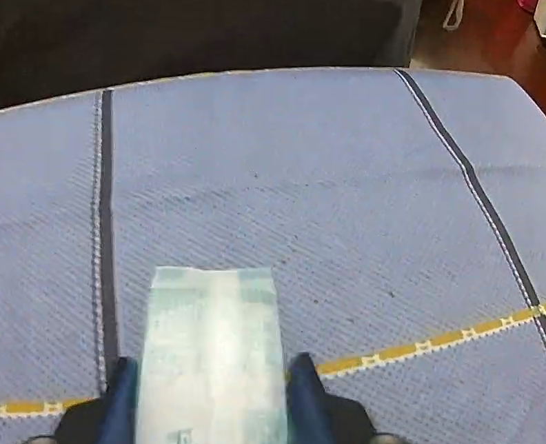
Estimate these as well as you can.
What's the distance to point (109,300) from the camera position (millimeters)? Approximately 134 millimeters.
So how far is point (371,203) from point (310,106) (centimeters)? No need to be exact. That's roughly 6 centimeters.
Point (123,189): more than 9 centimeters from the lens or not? Yes.
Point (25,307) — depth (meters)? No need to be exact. I'd estimate 0.13 meters.
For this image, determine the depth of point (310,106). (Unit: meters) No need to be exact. Close to 0.20 meters.
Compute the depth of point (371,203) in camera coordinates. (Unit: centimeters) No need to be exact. I'd estimate 17 centimeters.
